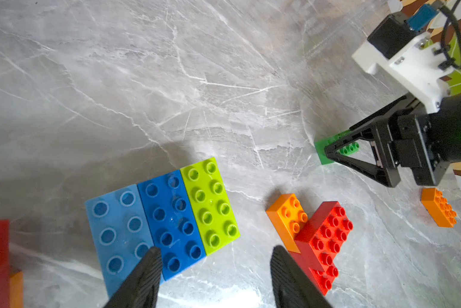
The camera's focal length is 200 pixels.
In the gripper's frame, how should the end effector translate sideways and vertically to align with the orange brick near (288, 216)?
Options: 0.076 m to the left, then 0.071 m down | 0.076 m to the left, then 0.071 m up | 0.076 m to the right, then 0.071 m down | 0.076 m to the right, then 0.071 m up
0.076 m to the right, then 0.071 m down
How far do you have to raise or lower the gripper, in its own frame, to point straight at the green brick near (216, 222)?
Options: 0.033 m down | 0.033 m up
0.033 m down
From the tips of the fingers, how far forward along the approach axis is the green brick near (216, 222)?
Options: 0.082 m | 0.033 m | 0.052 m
0.052 m
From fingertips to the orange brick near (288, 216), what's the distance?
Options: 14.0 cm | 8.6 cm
14.0 cm
